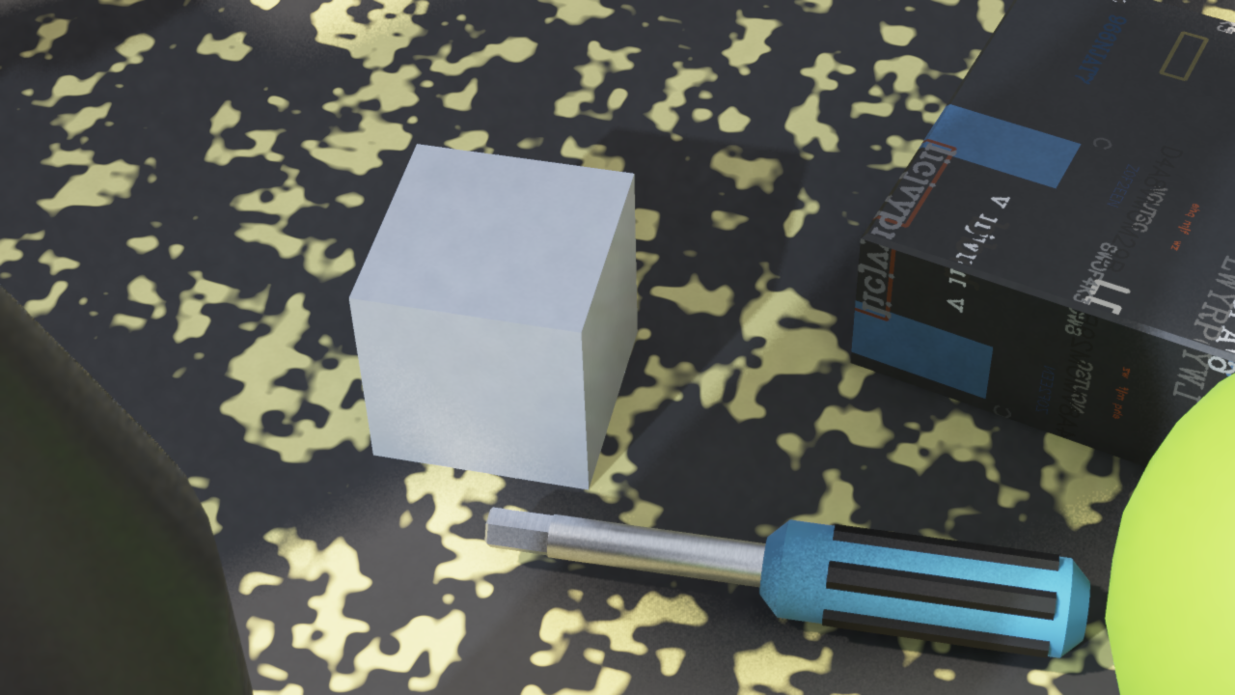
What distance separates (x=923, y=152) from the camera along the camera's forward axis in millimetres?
365

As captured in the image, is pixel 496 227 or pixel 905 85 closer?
pixel 496 227

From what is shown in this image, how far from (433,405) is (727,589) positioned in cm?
5.5

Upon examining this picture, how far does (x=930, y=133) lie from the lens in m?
0.369

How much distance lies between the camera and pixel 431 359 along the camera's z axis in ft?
1.121

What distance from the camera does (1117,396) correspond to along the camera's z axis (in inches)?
13.71

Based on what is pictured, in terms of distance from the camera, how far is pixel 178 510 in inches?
6.61

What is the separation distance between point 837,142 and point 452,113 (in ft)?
0.244

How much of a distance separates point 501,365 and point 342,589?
43 mm

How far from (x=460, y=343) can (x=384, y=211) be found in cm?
7.3

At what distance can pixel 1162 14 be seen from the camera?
15.33 inches

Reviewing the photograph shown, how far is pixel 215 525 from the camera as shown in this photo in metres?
0.353

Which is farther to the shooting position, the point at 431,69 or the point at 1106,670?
the point at 431,69

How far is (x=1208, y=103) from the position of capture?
1.222 feet

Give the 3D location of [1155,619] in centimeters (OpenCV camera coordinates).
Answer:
(6.8, 3.4, 27.6)

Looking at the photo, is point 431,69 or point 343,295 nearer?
point 343,295

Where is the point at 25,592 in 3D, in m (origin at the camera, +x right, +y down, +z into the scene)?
(-0.040, 0.016, 0.146)
